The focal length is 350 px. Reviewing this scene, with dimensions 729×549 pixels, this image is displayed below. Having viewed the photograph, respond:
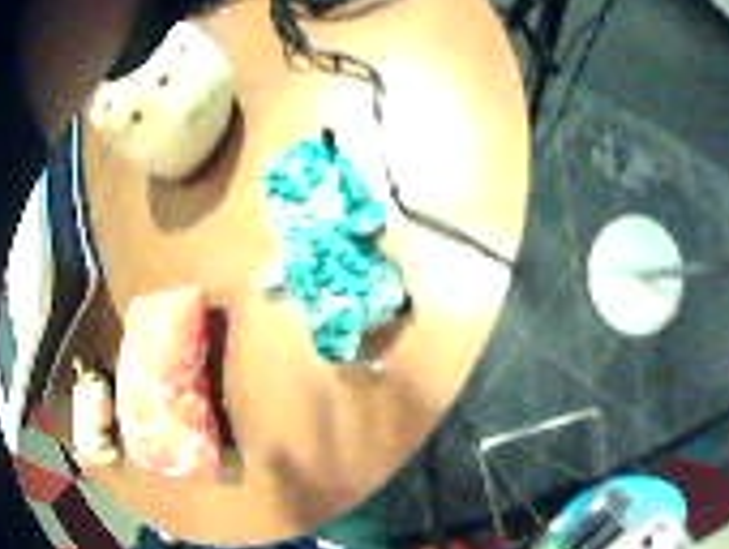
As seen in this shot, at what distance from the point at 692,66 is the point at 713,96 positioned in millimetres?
210

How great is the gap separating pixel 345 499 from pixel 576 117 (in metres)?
1.437

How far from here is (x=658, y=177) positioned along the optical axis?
3.250ft

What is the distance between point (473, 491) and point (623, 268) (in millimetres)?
942

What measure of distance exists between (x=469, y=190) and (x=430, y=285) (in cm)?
8.5

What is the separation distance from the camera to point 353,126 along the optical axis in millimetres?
292

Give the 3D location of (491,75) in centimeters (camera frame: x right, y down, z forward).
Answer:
(10.7, -19.3, 28.7)

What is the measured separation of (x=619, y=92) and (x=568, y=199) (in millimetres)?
629

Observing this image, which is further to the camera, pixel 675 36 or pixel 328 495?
pixel 675 36

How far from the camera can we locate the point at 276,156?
11.60 inches

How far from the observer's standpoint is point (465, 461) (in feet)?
3.362

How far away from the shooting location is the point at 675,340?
908 mm

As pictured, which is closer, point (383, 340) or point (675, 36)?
point (383, 340)

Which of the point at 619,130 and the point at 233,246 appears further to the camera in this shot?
the point at 619,130

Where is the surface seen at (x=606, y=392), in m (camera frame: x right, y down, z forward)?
(0.786, 0.423, 0.946)

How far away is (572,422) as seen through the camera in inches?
37.39

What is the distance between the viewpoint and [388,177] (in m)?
0.274

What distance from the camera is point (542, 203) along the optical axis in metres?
1.099

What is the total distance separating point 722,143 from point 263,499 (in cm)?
200.1

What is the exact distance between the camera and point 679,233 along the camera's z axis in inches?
36.93

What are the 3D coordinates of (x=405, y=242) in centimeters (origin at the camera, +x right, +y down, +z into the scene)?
(3.2, -2.5, 27.8)
